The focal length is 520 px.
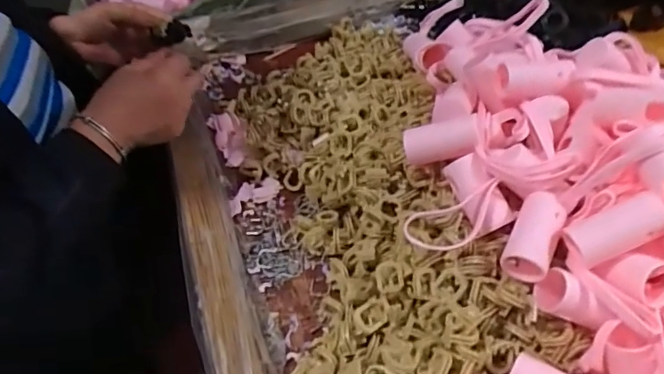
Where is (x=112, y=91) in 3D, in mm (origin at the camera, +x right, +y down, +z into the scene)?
(-212, -92, 503)

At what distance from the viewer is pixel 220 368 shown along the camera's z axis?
1.332ft

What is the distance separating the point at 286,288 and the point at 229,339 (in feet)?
0.23

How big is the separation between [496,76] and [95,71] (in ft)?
1.64

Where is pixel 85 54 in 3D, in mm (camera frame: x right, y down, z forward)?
(-303, -163, 641)

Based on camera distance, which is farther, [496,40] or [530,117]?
[496,40]

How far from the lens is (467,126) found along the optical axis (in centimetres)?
41.3

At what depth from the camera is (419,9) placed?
697mm

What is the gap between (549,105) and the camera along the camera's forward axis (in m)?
0.43

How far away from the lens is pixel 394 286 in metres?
0.42

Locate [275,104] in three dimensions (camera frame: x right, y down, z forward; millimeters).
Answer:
(-63, -92, 582)

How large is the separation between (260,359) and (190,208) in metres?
0.17

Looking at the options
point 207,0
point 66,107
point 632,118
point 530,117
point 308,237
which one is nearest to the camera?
point 632,118

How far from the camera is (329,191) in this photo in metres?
0.51

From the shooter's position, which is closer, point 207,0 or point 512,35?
point 512,35

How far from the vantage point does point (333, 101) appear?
56.7 cm

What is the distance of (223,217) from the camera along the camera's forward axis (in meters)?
0.49

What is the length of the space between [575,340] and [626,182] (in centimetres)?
12.1

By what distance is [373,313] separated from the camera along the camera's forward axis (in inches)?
16.36

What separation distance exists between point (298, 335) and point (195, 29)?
463 millimetres

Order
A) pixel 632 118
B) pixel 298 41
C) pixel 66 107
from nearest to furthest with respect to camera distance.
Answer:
1. pixel 632 118
2. pixel 66 107
3. pixel 298 41

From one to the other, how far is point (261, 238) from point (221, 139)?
14.7cm

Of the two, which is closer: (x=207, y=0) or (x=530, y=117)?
(x=530, y=117)
